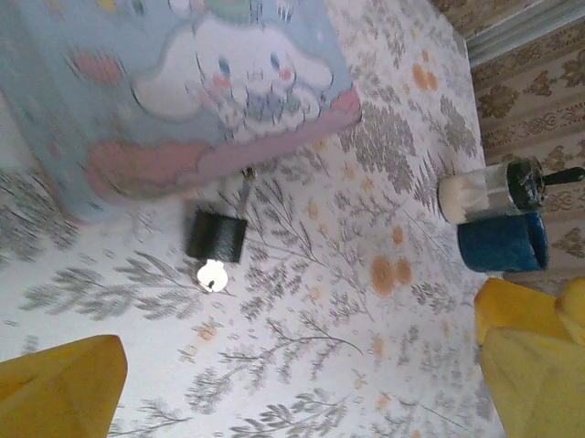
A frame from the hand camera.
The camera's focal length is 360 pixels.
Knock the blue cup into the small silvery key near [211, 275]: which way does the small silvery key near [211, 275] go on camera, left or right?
left

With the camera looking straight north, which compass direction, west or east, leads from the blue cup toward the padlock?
west

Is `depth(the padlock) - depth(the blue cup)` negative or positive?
negative

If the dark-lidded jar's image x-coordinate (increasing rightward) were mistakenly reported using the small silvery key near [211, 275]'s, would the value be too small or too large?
too small

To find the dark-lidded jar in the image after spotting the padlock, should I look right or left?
right

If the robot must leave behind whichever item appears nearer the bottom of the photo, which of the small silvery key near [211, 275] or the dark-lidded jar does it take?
the dark-lidded jar

